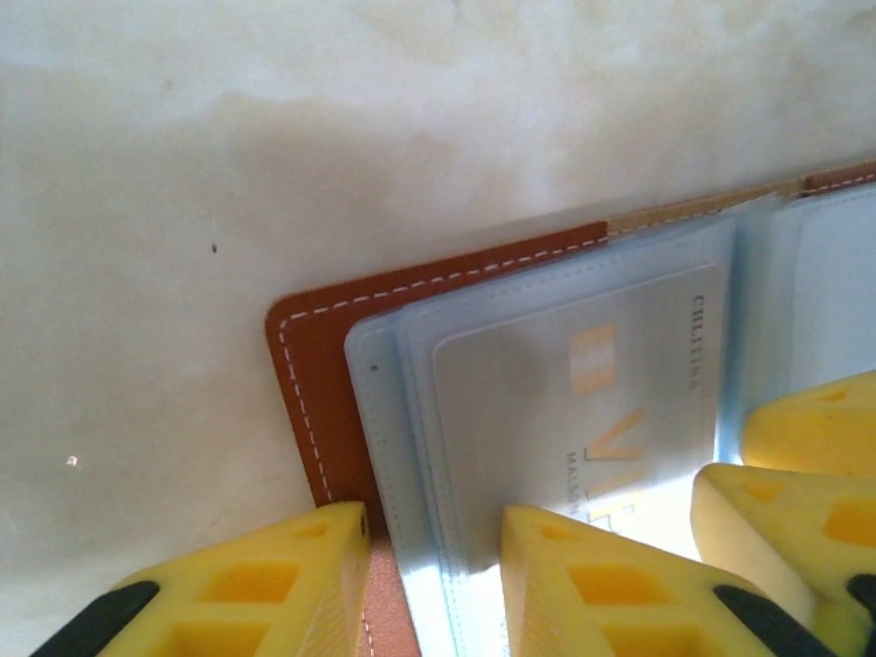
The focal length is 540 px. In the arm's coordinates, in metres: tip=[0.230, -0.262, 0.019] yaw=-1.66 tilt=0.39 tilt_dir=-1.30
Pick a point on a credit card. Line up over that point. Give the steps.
Credit card: at (548, 411)
Where the gripper would land: (433, 529)
Gap right in the picture ≈ 0.018 m
Gap up in the picture ≈ 0.021 m
Picture right, in the arm's axes = (cos(yaw), sin(yaw)) = (cos(-1.66), sin(-1.66)) = (-0.089, -0.996)
Picture up, in the arm's axes = (-sin(yaw), cos(yaw)) = (0.996, -0.089)
Move = gap right × picture right + gap up × picture up = 0.018 × (-0.089, -0.996) + 0.021 × (0.996, -0.089) = (0.019, -0.020) m
New position = tip + move = (0.230, -0.262) + (0.019, -0.020) = (0.249, -0.282) m
Length of the move = √(0.019² + (-0.020)²) = 0.028 m
Lined up to begin with (within 0.02 m)? 0.028 ≥ 0.02, so no
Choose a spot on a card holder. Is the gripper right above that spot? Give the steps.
Card holder: at (308, 370)
Where the gripper would land: (433, 529)
Gap right in the picture ≈ -0.019 m
Gap up in the picture ≈ 0.030 m
Picture right, in the arm's axes = (cos(yaw), sin(yaw)) = (cos(-1.66), sin(-1.66)) = (-0.089, -0.996)
Picture up, in the arm's axes = (-sin(yaw), cos(yaw)) = (0.996, -0.089)
Move = gap right × picture right + gap up × picture up = -0.019 × (-0.089, -0.996) + 0.030 × (0.996, -0.089) = (0.032, 0.016) m
New position = tip + move = (0.230, -0.262) + (0.032, 0.016) = (0.262, -0.246) m
Length of the move = √(0.032² + 0.016²) = 0.036 m
Lined up (within 0.02 m)? 0.036 ≥ 0.02, so no
